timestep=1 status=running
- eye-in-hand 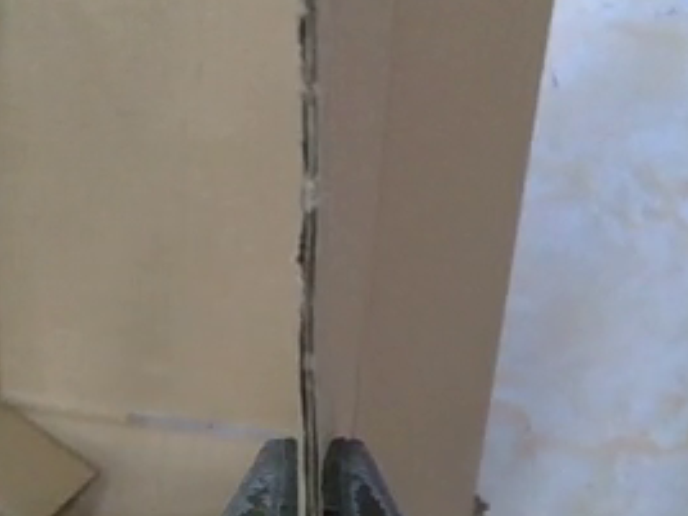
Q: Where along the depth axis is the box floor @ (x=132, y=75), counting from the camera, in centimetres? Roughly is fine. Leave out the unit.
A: 26
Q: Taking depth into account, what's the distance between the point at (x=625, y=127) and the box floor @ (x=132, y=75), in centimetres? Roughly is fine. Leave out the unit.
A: 16
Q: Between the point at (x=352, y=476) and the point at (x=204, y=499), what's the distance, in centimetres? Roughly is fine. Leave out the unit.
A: 18
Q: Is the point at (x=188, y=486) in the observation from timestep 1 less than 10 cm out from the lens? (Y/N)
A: N.
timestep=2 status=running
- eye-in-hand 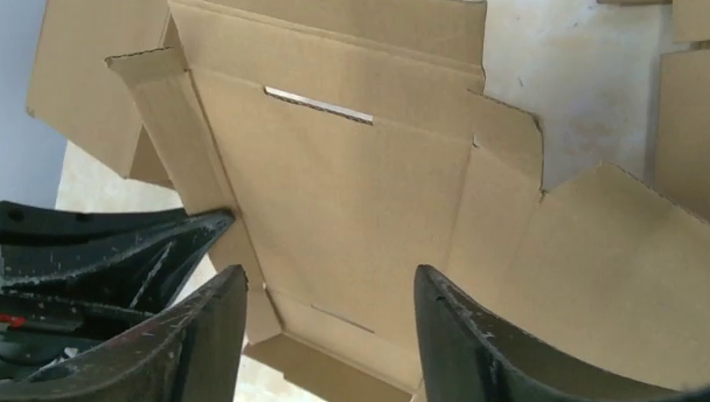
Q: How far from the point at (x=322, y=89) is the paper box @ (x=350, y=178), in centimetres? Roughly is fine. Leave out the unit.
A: 5
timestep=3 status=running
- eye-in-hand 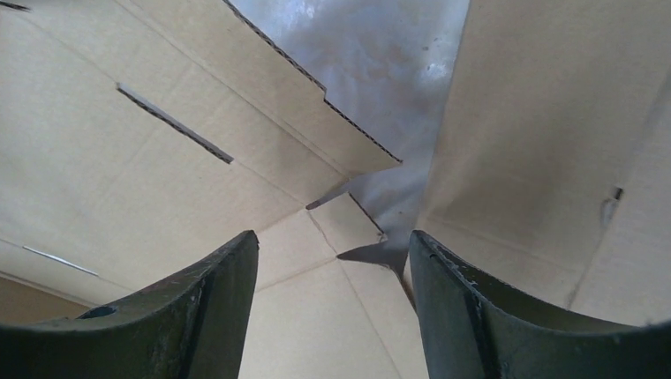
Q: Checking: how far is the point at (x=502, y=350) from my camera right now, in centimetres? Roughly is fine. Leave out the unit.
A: 6
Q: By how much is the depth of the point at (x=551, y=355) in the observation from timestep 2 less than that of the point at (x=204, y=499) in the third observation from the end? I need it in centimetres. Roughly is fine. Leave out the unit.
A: 21
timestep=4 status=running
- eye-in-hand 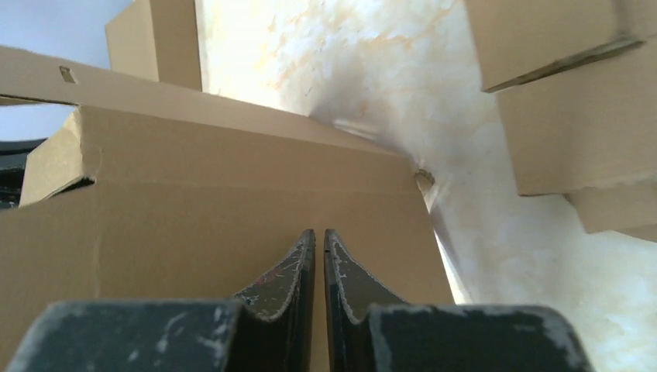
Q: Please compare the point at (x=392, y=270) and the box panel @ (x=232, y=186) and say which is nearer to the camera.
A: box panel @ (x=232, y=186)
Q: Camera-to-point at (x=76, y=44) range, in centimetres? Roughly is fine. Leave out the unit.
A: 63
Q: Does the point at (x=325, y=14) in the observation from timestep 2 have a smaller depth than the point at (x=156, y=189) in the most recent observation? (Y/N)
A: N.
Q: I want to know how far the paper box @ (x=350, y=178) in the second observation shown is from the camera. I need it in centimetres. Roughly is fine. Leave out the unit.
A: 23
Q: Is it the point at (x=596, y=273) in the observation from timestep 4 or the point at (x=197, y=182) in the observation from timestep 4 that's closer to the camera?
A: point at (x=197, y=182) in the observation from timestep 4
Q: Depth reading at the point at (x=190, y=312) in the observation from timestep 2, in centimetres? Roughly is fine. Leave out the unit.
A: 10
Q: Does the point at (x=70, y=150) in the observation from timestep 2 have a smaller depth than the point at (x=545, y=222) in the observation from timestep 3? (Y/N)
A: N.
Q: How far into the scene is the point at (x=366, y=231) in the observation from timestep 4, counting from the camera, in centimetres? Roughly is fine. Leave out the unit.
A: 19
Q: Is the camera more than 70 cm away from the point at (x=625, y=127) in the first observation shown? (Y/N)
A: N.
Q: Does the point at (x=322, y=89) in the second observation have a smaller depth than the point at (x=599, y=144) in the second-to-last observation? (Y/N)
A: N.
